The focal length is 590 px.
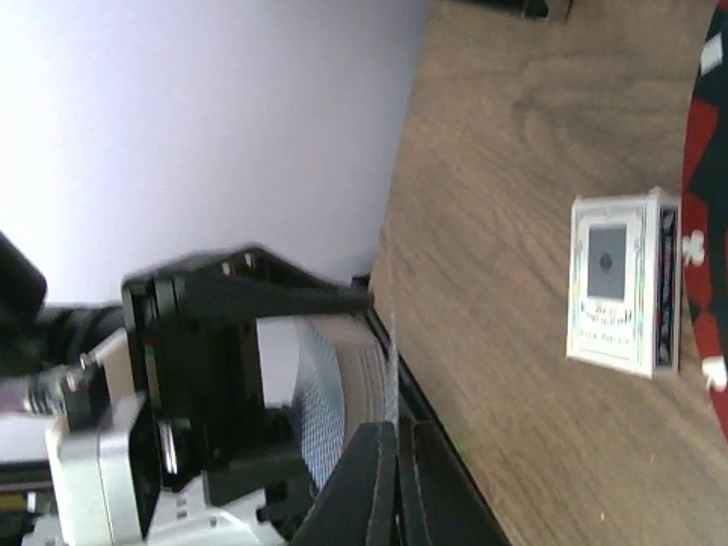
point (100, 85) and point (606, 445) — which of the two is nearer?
point (606, 445)

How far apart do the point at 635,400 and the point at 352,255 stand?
0.49m

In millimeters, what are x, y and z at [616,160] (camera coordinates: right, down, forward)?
(147, -65, 334)

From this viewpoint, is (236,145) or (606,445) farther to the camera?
(236,145)

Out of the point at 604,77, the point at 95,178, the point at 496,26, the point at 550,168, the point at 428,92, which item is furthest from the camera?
the point at 95,178

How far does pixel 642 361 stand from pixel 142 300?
23.8cm

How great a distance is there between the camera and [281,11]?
0.59 meters

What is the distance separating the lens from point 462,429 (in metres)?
0.50

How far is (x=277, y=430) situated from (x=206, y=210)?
17.09 inches

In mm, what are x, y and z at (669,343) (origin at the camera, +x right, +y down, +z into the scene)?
(151, 35, 287)

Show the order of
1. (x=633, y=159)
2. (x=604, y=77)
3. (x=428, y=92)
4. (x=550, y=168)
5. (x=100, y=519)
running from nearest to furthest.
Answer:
(x=100, y=519), (x=633, y=159), (x=604, y=77), (x=550, y=168), (x=428, y=92)

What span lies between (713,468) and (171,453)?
9.80 inches

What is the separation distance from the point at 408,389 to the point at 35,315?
1.245 ft

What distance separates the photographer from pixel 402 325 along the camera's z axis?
62.1cm

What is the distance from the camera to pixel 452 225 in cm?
52.3

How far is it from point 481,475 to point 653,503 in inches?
6.95

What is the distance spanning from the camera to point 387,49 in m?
0.65

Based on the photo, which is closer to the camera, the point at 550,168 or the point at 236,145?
the point at 550,168

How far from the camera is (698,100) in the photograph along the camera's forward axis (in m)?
0.28

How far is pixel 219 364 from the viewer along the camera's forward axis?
275 millimetres

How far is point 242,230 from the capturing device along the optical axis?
27.80 inches

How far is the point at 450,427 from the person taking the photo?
517 mm

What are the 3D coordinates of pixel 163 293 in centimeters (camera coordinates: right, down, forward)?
(-8.3, 0.8, 24.7)
